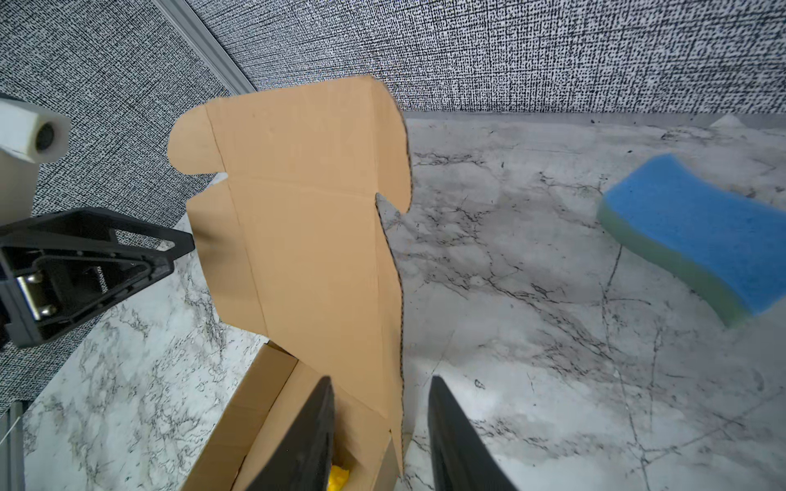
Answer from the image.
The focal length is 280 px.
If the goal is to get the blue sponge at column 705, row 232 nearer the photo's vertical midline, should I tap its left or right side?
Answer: Right
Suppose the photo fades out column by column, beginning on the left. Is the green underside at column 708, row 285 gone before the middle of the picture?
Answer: No
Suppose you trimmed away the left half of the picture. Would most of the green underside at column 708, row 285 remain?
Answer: Yes
